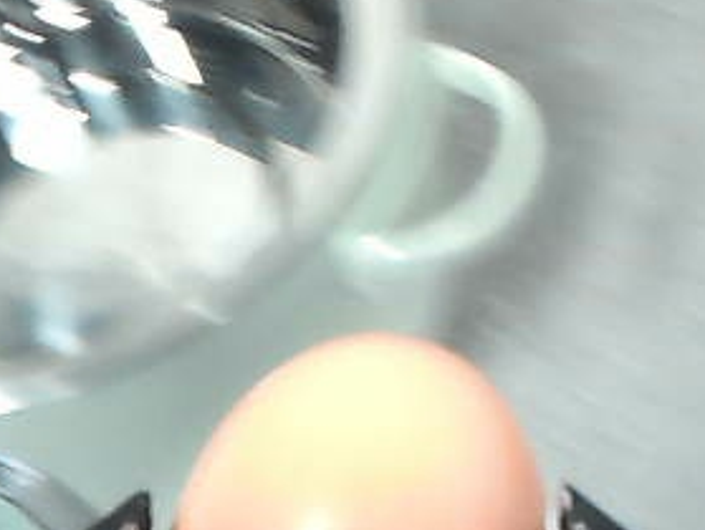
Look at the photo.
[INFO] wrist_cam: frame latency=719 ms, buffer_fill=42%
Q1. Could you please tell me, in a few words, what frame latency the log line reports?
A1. It reports 719 ms.

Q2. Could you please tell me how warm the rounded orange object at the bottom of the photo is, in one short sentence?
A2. I'm sorry, but I can't tell its temperature from a photo.

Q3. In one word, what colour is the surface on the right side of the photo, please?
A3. Grey

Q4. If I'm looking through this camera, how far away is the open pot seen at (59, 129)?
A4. 45 cm

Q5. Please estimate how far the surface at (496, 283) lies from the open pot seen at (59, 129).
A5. 18 cm

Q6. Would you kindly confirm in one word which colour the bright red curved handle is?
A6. Green

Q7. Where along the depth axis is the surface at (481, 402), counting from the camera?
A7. 12 cm

